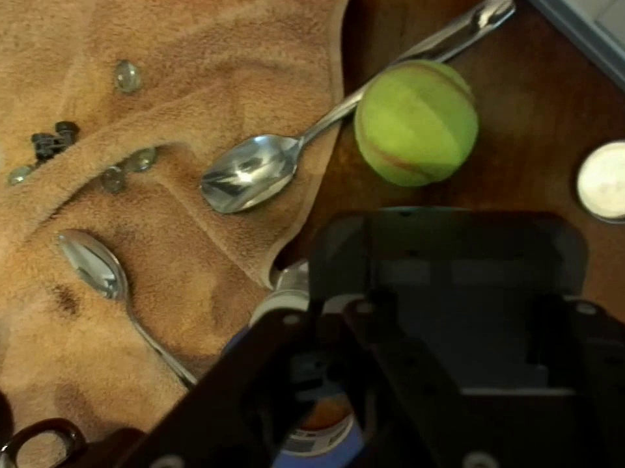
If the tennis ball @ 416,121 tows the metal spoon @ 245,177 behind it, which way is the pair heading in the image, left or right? right
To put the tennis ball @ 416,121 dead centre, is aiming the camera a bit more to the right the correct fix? yes
